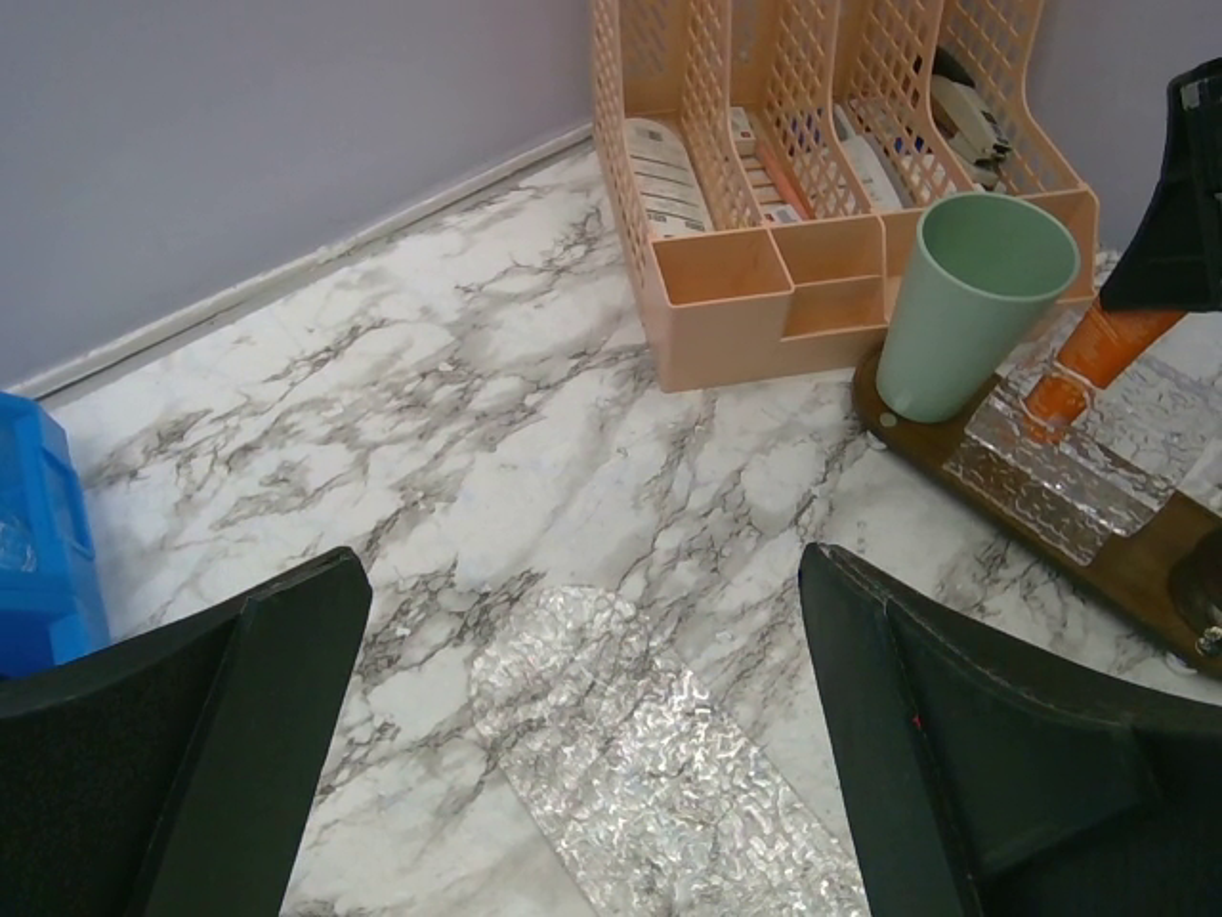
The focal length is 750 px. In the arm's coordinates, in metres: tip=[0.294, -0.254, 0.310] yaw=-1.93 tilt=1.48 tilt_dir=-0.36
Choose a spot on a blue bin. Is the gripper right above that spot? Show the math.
Blue bin: at (52, 612)
Where the gripper would land: (600, 824)
Gap right in the picture ≈ -0.285 m
Gap up in the picture ≈ 0.092 m
Picture right, in the arm's axes = (cos(yaw), sin(yaw)) = (cos(-1.93), sin(-1.93)) = (-0.352, -0.936)
Picture up, in the arm's axes = (-sin(yaw), cos(yaw)) = (0.936, -0.352)
Move = gap right * picture right + gap up * picture up = -0.285 * (-0.352, -0.936) + 0.092 * (0.936, -0.352) = (0.186, 0.234) m
Goal = tip + move = (0.294, -0.254) + (0.186, 0.234) = (0.480, -0.020) m
Length of the move = sqrt(0.186^2 + 0.234^2) = 0.299 m
Lined up (within 0.02 m)? 0.299 >= 0.02, so no
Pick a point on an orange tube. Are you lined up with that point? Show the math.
Orange tube: at (1104, 342)
Where the gripper would land: (600, 824)
Gap right in the picture ≈ 0.275 m
Gap up in the picture ≈ 0.212 m
Picture right, in the arm's axes = (cos(yaw), sin(yaw)) = (cos(-1.93), sin(-1.93)) = (-0.352, -0.936)
Picture up, in the arm's axes = (-sin(yaw), cos(yaw)) = (0.936, -0.352)
Move = gap right * picture right + gap up * picture up = 0.275 * (-0.352, -0.936) + 0.212 * (0.936, -0.352) = (0.102, -0.332) m
Goal = tip + move = (0.294, -0.254) + (0.102, -0.332) = (0.396, -0.586) m
Length of the move = sqrt(0.102^2 + (-0.332)^2) = 0.347 m
Lined up (within 0.02 m)? 0.347 >= 0.02, so no
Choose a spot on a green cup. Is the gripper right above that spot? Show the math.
Green cup: at (990, 266)
Where the gripper would land: (600, 824)
Gap right in the picture ≈ 0.240 m
Gap up in the picture ≈ 0.290 m
Picture right, in the arm's axes = (cos(yaw), sin(yaw)) = (cos(-1.93), sin(-1.93)) = (-0.352, -0.936)
Picture up, in the arm's axes = (-sin(yaw), cos(yaw)) = (0.936, -0.352)
Move = gap right * picture right + gap up * picture up = 0.240 * (-0.352, -0.936) + 0.290 * (0.936, -0.352) = (0.187, -0.327) m
Goal = tip + move = (0.294, -0.254) + (0.187, -0.327) = (0.481, -0.581) m
Length of the move = sqrt(0.187^2 + (-0.327)^2) = 0.377 m
Lined up (within 0.02 m)? 0.377 >= 0.02, so no
